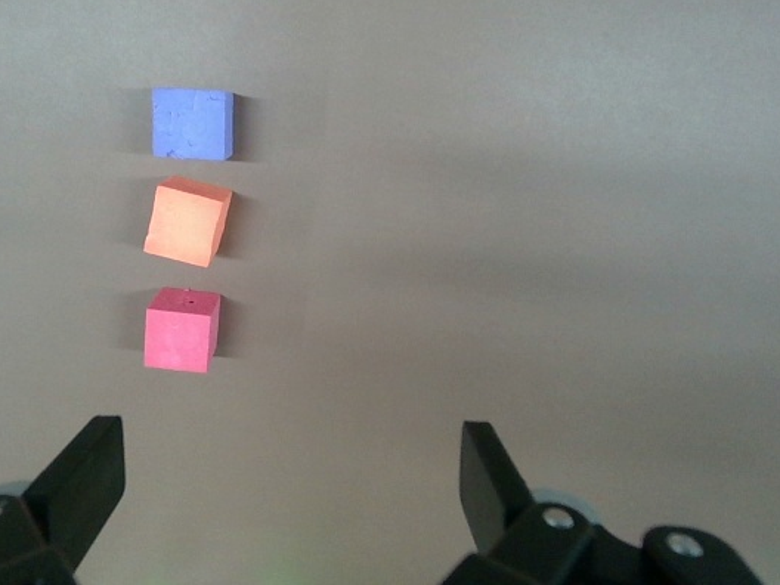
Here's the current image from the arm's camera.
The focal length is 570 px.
the block at pixel (188, 214) up/down from approach axis (gripper frame) ... 5.1 centimetres up
gripper tip distance to the pinkish-red cube ... 38.6 centimetres
sideways alignment to the block at pixel (188, 214) ... 11.6 centimetres left
remaining stroke from fingertips to the block at pixel (188, 214) ... 35.0 centimetres
